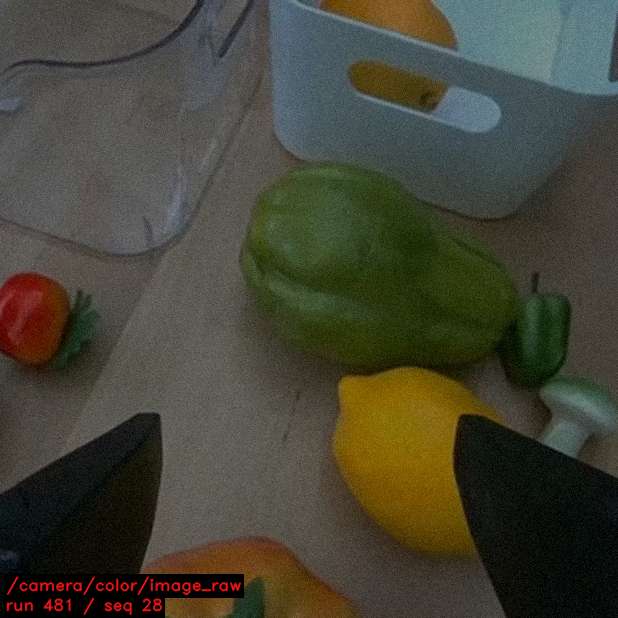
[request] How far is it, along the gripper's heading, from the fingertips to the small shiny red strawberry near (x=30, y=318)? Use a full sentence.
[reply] Measured along the approach axis, the fingertips are short of the small shiny red strawberry near (x=30, y=318) by 9.8 cm.
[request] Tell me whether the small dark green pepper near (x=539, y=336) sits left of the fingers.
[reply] no
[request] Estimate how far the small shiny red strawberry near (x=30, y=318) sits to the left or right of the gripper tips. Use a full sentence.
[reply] Seen from the wrist camera, the small shiny red strawberry near (x=30, y=318) is offset from the fingertips by 9.1 cm left.
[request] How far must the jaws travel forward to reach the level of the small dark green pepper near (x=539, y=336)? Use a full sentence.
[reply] Depth-wise, along the approach, the small dark green pepper near (x=539, y=336) lies in front of the fingers by 10.9 cm.
